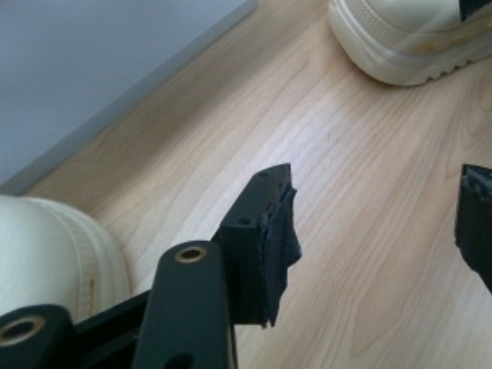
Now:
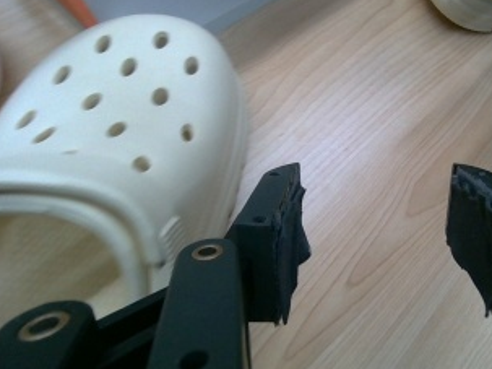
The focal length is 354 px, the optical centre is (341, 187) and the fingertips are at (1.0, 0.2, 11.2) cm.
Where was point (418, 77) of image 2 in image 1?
[347, 157]
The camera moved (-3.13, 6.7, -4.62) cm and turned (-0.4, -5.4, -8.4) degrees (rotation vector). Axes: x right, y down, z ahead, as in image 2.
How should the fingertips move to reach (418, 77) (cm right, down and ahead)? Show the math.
Same point in image 1: (347, 157)
Lens distortion: small
Without the rotation = (347, 157) rotated by (0.4, 5.4, 8.4) degrees = (385, 158)
Parallax in y = 158 − 77 = 81 px
Pixels from centre = 158 − 187 = -29 px
Depth = (focal length × move down − pixels from centre × move ahead) ÷ parallax = (354 × 6.7 − (-29) × (-4.62)) ÷ 81 = (2371.8 − 133.98) ÷ 81 = 2237.82 ÷ 81 = 27.6 cm
Right of the camera = (x − centre x) × depth ÷ focal length = (418 − 341) × 27.6 ÷ 354 = 6.0 cm
Down from the camera = (y − centre y) × depth ÷ focal length = (77 − 187) × 27.6 ÷ 354 = -8.6 cm
From the fingertips = (right, down, depth) − fingertips = (6.0, -8.6, 27.6) − (1.0, 0.2, 11.2) = (5.0, -8.8, 16.4) cm
Between the fingers? no
